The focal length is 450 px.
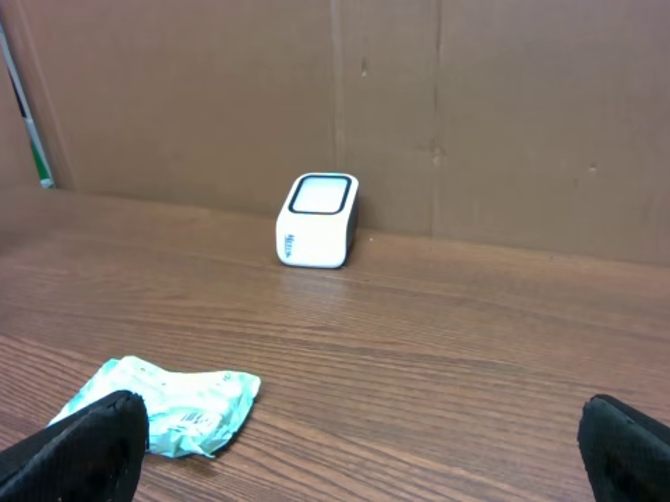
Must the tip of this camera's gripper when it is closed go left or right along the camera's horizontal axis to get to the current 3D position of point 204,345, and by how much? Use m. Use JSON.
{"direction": "left", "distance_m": 0.129}

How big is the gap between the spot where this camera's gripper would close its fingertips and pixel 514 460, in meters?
0.256

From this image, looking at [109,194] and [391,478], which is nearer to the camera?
[391,478]

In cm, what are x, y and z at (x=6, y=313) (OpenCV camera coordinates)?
(-35.7, 6.8, 51.4)

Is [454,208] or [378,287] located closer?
[378,287]

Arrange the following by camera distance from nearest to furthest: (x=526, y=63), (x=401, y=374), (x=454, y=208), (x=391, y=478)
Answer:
(x=391, y=478), (x=401, y=374), (x=526, y=63), (x=454, y=208)

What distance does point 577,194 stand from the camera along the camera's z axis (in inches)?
21.33

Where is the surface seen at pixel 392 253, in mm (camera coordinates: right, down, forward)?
(78, 3, 602)

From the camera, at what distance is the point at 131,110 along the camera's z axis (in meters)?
0.813

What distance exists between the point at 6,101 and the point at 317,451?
1041 mm

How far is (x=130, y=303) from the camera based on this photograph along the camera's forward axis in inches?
20.40

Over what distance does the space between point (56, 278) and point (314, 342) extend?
363mm

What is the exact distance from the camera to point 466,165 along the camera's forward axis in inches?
23.13

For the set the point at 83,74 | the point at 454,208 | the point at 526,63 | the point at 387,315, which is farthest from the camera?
the point at 83,74

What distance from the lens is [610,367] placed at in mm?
373

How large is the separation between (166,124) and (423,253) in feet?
1.631

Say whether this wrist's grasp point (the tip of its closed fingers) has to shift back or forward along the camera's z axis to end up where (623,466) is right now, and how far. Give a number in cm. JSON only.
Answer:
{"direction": "back", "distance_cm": 1.8}

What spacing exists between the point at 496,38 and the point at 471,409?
417 millimetres

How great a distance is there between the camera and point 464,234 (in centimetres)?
62.8

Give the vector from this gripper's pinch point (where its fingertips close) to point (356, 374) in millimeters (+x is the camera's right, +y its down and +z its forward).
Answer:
(12, 71, 292)

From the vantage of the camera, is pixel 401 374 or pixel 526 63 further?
pixel 526 63

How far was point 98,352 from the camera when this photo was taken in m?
0.437

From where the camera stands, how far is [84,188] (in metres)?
0.960

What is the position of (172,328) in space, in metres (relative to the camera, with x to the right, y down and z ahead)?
(-0.163, 0.078, 0.467)

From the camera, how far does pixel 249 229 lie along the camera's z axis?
707 millimetres

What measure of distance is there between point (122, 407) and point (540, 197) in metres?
0.570

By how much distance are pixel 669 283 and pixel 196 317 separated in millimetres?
530
